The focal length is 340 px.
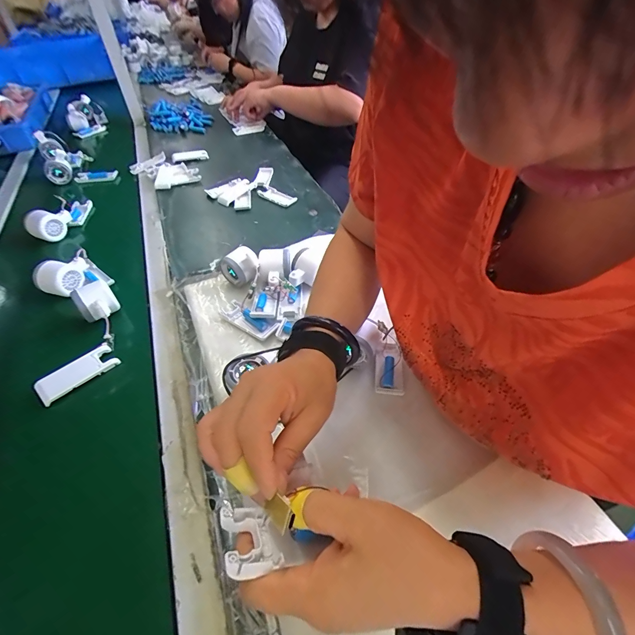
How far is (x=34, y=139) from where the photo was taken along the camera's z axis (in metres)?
1.066

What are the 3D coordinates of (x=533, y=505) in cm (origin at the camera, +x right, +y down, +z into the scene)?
(24.3, 21.2, 38.7)

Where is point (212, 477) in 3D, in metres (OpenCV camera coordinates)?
(-0.125, 0.190, 0.409)

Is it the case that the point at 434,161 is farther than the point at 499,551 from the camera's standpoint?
Yes

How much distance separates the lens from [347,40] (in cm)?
112.4

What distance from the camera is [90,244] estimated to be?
2.738ft

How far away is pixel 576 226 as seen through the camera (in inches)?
7.23

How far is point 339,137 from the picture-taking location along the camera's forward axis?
4.105ft

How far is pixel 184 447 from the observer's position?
0.433m

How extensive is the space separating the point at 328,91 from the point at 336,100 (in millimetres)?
41

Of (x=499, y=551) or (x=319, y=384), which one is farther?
(x=319, y=384)

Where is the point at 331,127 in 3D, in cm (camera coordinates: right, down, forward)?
(5.0, -70.2, 126.6)

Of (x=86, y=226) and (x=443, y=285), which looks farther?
(x=86, y=226)

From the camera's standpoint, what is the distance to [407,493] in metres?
0.395

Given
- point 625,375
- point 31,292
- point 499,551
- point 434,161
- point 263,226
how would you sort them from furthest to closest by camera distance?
point 263,226 → point 31,292 → point 434,161 → point 499,551 → point 625,375

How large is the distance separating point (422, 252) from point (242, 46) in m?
1.851

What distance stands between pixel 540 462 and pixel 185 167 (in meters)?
1.052

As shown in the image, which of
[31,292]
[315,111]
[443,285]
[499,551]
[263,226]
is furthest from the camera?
[315,111]

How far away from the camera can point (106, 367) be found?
0.515 metres

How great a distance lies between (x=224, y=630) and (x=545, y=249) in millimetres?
413

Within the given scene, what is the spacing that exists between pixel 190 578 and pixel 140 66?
233.8cm

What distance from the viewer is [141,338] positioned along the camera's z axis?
640 mm

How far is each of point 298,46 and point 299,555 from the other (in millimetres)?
1680
